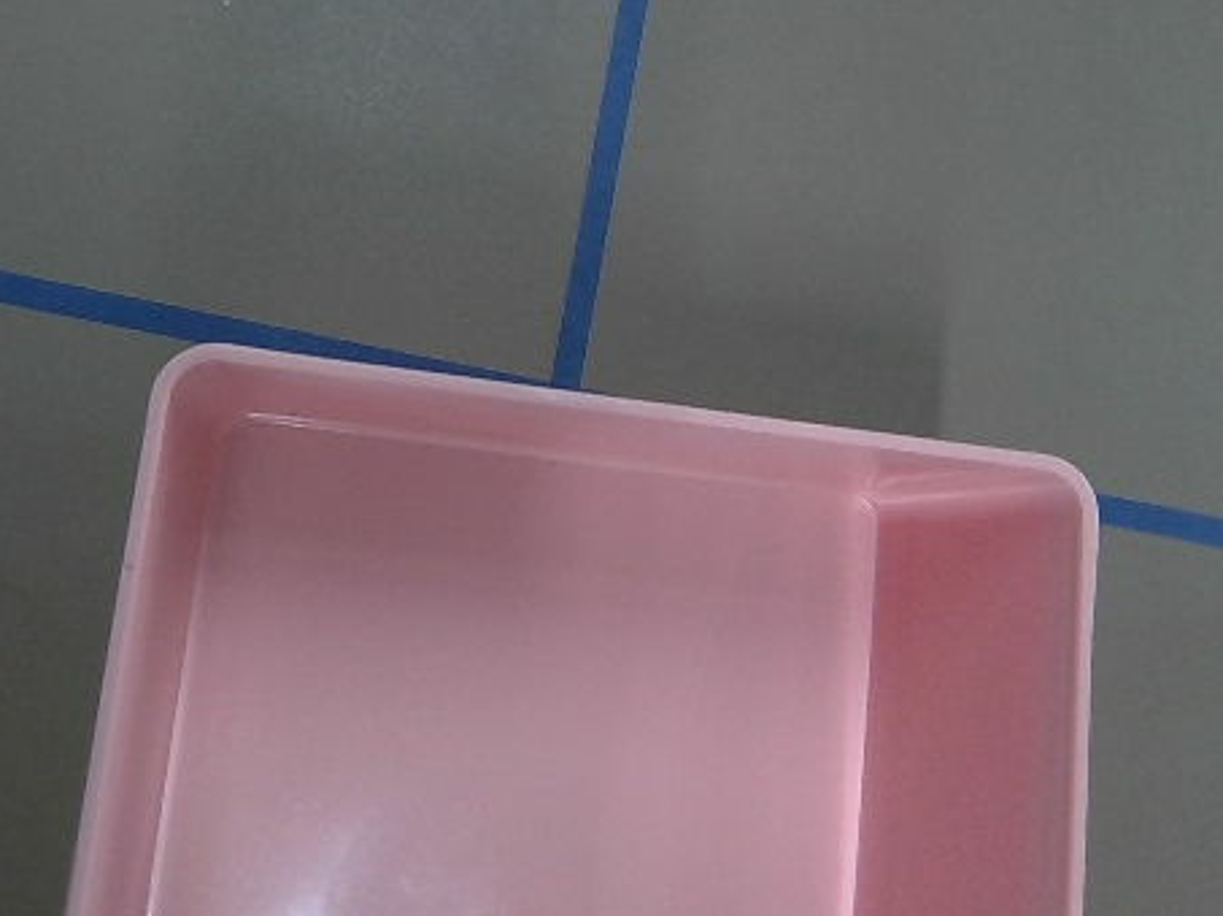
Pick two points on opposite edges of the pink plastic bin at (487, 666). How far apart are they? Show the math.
Actual size ≈ 24.6 cm
Edge pixels: (112, 646), (1086, 686)
Size in pixels = √((1086 − 112)² + (686 − 646)²) = 975 px
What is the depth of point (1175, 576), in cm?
43.5
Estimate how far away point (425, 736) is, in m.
0.393
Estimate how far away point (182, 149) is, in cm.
41.4
